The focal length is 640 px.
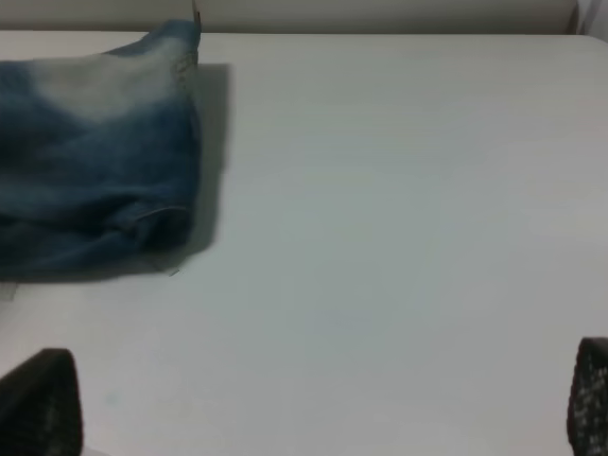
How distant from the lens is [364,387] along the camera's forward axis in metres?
0.413

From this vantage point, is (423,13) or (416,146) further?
(423,13)

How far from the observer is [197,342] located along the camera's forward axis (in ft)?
1.426

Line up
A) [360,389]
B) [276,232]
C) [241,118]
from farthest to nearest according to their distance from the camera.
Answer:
[241,118] → [276,232] → [360,389]

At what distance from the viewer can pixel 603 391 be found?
0.099 m

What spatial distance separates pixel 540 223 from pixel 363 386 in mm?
202

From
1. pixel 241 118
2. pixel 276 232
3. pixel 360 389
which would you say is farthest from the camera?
pixel 241 118

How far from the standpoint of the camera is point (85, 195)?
477mm

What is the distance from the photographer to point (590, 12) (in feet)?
2.262

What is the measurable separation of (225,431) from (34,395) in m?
0.319

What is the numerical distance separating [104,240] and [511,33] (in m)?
0.497

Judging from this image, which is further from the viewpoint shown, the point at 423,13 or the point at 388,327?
the point at 423,13

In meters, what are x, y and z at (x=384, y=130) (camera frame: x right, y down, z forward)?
(0.072, -0.087, 0.577)

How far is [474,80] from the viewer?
62.7 centimetres

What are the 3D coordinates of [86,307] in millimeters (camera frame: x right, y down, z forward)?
(-151, 55, 453)

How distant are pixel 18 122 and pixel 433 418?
38.1cm

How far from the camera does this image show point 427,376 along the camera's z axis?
0.419 meters

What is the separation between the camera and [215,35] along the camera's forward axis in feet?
2.213

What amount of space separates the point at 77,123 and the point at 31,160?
0.049m

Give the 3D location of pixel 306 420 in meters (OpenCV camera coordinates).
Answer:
(0.001, 0.118, 0.399)

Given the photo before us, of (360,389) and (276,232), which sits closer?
(360,389)

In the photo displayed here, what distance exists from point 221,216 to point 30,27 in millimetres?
347

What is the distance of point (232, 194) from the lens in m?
0.524
